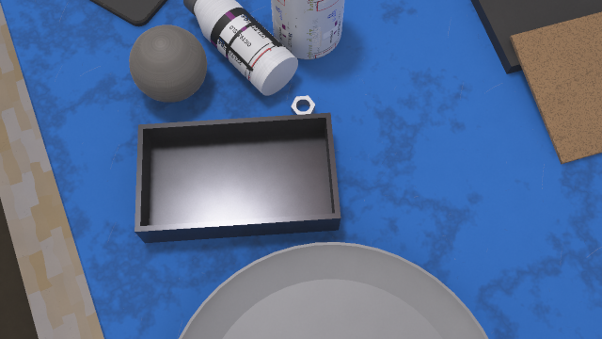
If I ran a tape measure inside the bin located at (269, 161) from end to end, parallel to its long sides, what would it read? 0.156m
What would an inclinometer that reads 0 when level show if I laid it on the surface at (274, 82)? 90 deg
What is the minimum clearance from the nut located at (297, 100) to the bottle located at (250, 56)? 0.020m
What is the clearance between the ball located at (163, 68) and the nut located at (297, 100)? 0.081m
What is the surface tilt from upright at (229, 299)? 54 deg
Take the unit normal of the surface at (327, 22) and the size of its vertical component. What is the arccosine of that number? 90 deg
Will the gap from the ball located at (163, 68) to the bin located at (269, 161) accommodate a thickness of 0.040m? no
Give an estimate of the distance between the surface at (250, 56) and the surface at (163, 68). 0.078m
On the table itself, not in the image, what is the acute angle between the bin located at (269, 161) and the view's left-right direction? 4 deg
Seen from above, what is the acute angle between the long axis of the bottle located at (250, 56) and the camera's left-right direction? 48 deg
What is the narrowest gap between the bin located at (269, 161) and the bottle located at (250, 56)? 0.032m
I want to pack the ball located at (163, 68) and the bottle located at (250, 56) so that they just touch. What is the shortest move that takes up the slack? 0.014m
